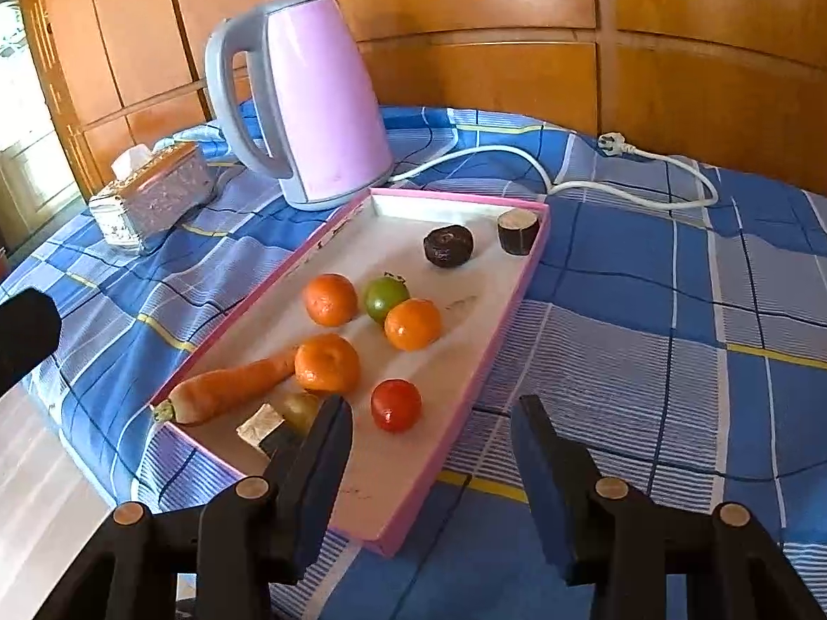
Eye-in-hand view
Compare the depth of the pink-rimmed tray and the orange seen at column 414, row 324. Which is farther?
pink-rimmed tray

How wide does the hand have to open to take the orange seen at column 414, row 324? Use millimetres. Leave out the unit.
37

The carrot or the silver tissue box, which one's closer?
carrot

